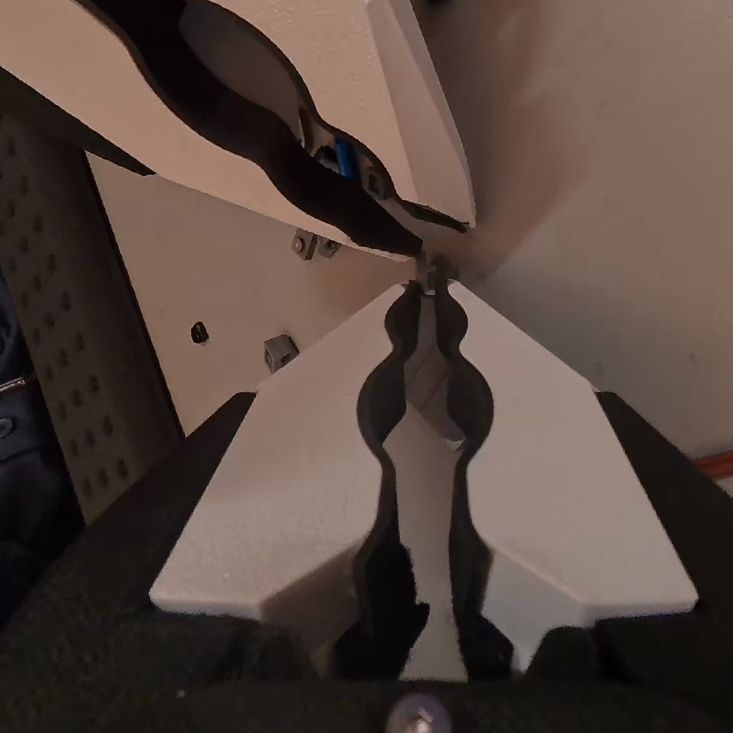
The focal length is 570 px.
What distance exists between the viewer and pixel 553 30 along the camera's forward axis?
0.408ft

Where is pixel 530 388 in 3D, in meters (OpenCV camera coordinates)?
(0.028, 0.003, 0.094)

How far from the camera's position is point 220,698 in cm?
5.5

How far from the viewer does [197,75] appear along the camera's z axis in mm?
119

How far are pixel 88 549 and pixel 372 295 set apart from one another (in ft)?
0.40

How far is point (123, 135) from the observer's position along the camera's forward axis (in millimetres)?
120

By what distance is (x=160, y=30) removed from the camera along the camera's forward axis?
11.0 cm

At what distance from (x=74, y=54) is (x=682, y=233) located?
124 millimetres

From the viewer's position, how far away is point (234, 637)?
6.4cm

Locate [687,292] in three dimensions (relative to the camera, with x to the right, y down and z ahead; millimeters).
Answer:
(70, -16, 116)

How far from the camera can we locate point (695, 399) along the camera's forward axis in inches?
4.68

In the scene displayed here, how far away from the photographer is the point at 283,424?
90 millimetres

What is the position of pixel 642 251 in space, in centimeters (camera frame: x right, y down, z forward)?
(6.3, -2.7, 12.1)

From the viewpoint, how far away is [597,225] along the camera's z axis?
0.13 metres
